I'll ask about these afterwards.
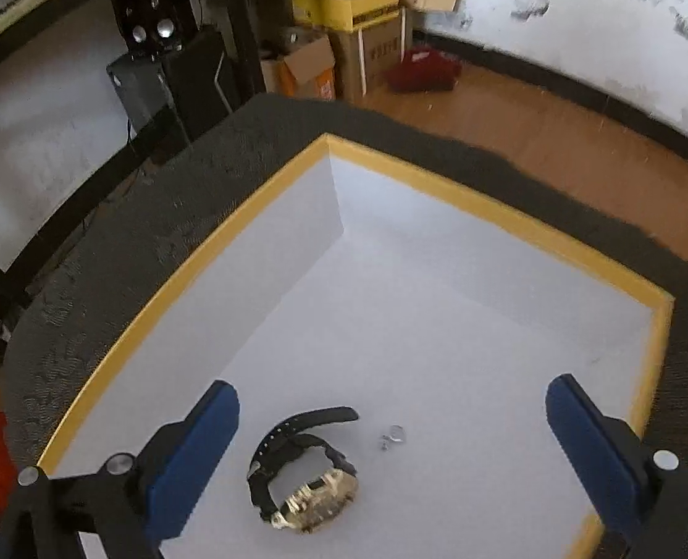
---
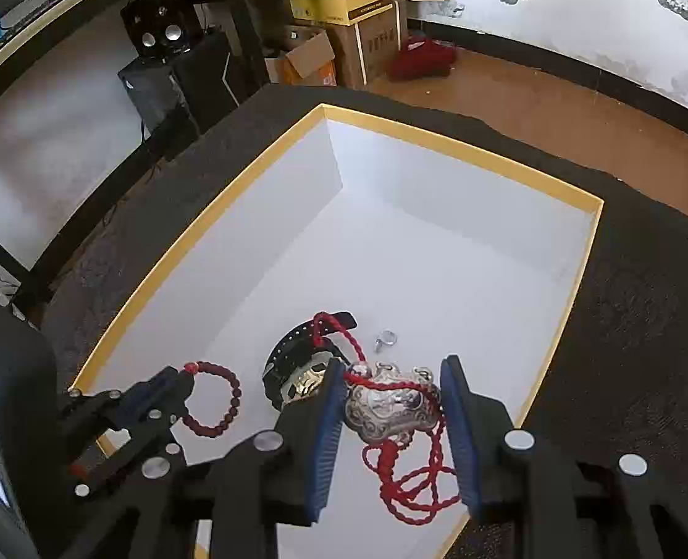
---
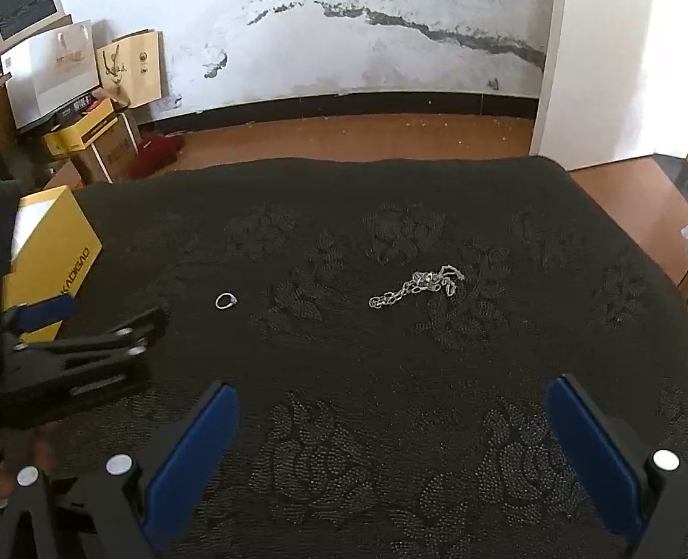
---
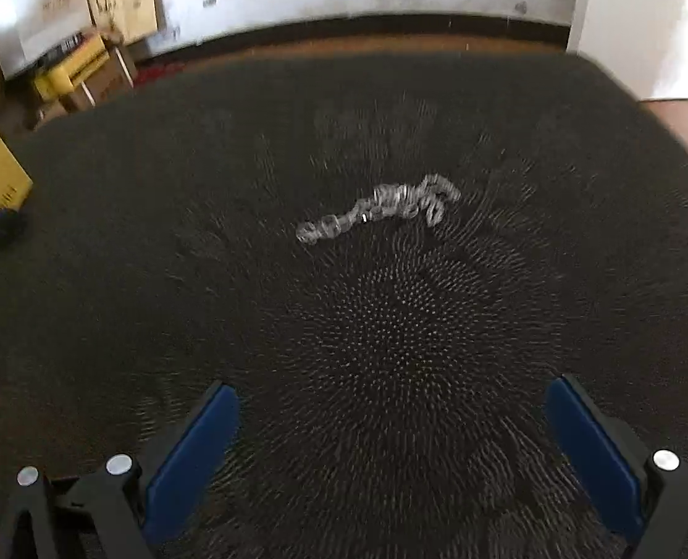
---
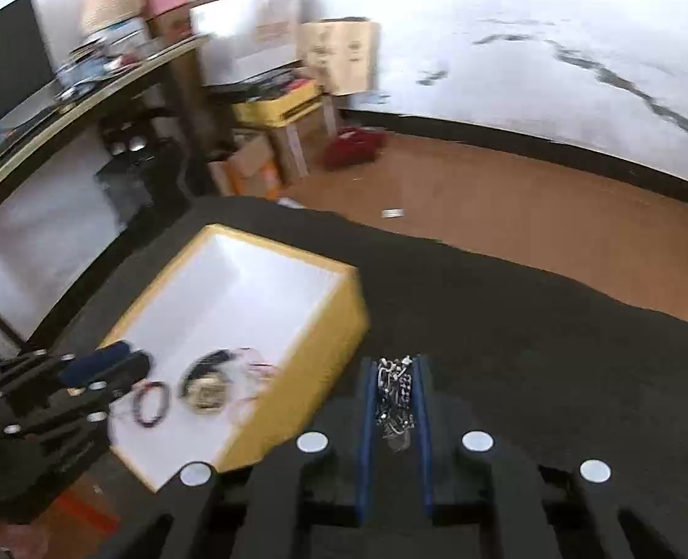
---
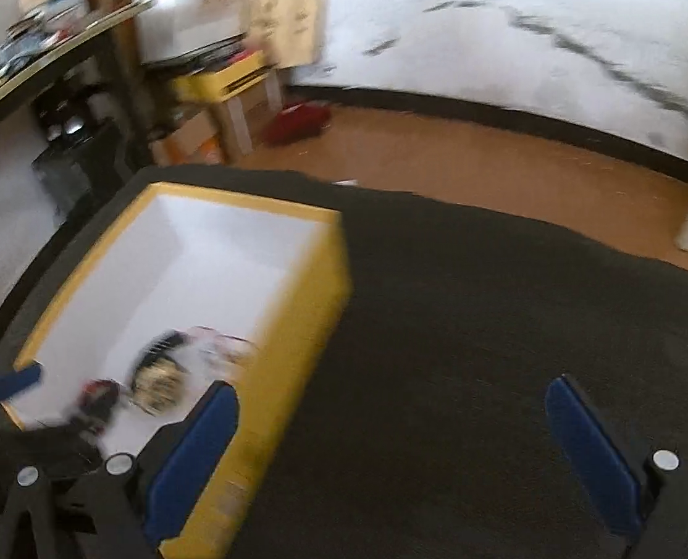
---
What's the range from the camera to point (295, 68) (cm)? about 158.9 centimetres
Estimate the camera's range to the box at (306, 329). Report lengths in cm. about 32.6 centimetres
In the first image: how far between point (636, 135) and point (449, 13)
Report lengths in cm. about 88.4 centimetres
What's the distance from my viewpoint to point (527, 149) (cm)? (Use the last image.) about 131.2 centimetres
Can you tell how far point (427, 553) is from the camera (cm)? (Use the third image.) about 19.8 centimetres
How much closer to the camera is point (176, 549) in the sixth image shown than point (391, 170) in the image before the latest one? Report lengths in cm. 134.0 centimetres
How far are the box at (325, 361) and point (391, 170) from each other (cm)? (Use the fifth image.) about 126.6 centimetres
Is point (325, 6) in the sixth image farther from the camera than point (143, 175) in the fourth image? yes
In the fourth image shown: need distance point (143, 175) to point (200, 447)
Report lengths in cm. about 25.9 centimetres
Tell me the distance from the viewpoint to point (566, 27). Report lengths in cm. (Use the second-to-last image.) about 97.0 centimetres
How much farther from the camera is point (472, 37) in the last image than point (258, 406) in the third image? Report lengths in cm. 89.2 centimetres
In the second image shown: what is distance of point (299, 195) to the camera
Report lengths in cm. about 33.9 centimetres
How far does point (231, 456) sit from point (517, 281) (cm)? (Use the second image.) about 28.2 centimetres
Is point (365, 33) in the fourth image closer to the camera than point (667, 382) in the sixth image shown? no
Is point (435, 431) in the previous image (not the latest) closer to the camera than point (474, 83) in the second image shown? yes
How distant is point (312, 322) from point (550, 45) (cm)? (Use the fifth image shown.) about 138.8 centimetres
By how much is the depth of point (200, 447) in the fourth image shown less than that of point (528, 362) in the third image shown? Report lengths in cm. 19.2 centimetres
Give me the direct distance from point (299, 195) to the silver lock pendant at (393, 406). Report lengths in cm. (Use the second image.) about 25.9 centimetres
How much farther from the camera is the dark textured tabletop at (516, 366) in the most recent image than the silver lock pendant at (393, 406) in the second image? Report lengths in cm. 21.1 centimetres
